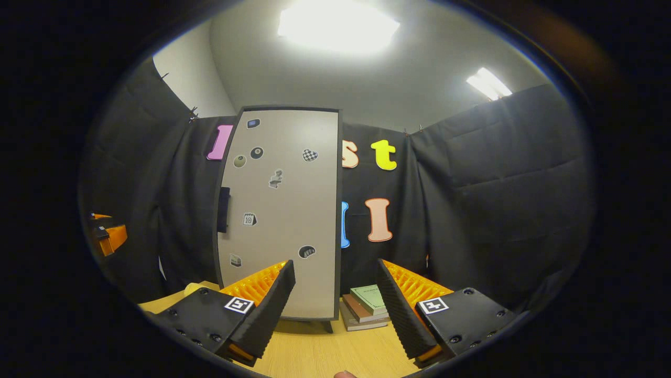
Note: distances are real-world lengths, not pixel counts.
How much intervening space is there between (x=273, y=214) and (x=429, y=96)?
2693 mm

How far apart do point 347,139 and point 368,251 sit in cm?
92.5

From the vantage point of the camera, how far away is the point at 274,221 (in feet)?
1.399

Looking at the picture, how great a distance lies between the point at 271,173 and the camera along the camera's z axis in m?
0.455

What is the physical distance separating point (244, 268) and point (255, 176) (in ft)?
1.015

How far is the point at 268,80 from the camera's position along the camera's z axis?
168.4cm

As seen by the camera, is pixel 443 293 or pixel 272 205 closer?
pixel 443 293

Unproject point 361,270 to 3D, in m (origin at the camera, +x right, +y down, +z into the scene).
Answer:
(0.169, 0.581, 0.998)

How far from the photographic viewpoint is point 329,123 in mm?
511

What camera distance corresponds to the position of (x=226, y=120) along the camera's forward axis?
0.989 meters

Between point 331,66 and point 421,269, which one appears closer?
point 421,269

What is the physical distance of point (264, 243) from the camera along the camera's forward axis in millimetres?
409

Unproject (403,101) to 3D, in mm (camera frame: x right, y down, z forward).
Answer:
(1028, -1576, 2063)

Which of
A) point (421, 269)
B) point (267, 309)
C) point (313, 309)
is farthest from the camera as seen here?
point (421, 269)

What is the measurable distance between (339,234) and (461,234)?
65.4 centimetres

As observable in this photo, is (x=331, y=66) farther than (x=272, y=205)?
Yes

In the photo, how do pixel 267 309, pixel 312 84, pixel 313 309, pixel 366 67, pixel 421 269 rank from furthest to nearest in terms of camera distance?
pixel 312 84 → pixel 366 67 → pixel 421 269 → pixel 313 309 → pixel 267 309

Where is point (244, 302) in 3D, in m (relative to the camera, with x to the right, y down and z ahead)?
(-0.050, 0.068, 0.062)

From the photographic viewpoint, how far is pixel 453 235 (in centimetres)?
67.6

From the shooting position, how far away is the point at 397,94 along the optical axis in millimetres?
1925

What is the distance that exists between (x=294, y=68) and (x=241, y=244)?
229.5 cm

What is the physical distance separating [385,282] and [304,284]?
372mm

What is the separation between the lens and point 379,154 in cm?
113.6
